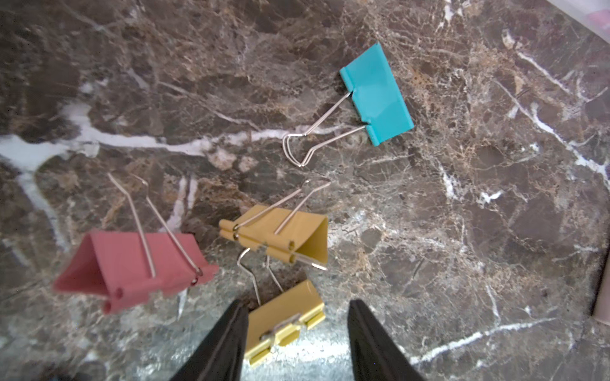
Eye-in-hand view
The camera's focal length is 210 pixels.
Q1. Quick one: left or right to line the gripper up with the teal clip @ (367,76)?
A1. right

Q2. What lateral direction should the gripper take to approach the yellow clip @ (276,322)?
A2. left

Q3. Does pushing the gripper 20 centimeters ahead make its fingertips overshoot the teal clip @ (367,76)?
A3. Yes.

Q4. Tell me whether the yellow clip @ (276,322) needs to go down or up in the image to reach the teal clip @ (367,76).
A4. up

